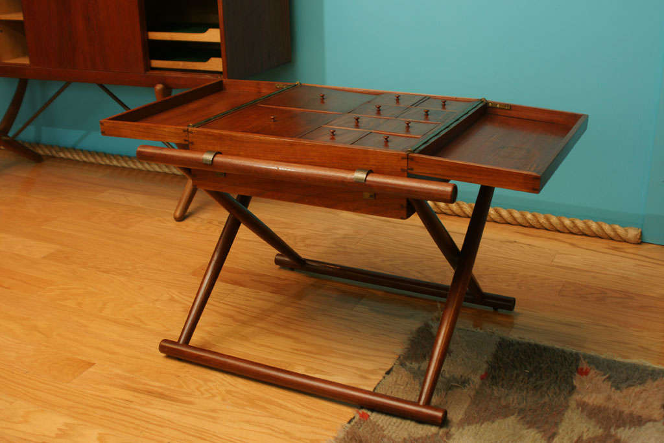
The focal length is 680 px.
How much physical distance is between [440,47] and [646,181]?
910mm

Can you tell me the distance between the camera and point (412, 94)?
194cm

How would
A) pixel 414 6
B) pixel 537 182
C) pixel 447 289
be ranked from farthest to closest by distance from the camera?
pixel 414 6
pixel 447 289
pixel 537 182

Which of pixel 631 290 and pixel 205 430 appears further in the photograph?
pixel 631 290

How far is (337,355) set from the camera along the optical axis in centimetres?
187

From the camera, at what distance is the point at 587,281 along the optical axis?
2240 millimetres

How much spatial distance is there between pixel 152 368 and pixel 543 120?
48.6 inches

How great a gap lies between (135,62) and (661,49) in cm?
191

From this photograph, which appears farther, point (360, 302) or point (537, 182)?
point (360, 302)

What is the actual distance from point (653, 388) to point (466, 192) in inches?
49.2

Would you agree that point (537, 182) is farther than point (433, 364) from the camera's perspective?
No

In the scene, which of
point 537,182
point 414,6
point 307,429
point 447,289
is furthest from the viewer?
point 414,6

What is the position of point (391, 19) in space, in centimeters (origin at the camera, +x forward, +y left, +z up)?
(266, -24, 79)

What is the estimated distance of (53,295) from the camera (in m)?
2.21

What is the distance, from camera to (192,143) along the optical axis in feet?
5.39

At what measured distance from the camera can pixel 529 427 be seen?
156 centimetres

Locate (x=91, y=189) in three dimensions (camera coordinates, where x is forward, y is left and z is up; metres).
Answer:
(3.17, 1.13, 0.15)

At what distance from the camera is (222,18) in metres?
2.43

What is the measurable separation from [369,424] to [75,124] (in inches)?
105

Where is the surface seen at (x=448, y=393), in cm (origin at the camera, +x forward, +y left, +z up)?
(170, -29, -43)

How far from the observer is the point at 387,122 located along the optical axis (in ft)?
5.54

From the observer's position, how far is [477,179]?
53.8 inches

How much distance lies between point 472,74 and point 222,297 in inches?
50.4
